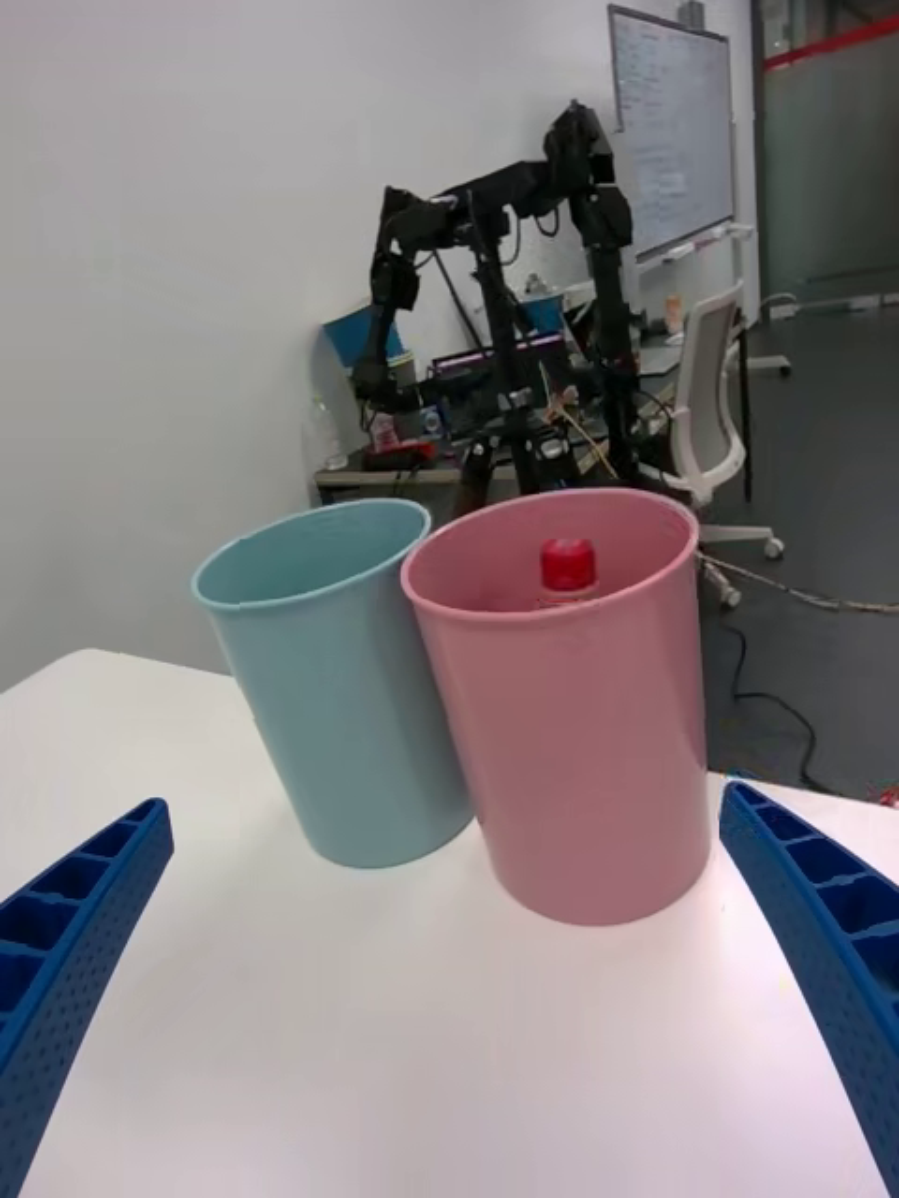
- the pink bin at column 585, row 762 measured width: 140mm.
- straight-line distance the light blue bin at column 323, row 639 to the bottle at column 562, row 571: 144mm.
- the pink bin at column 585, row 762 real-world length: 266mm.
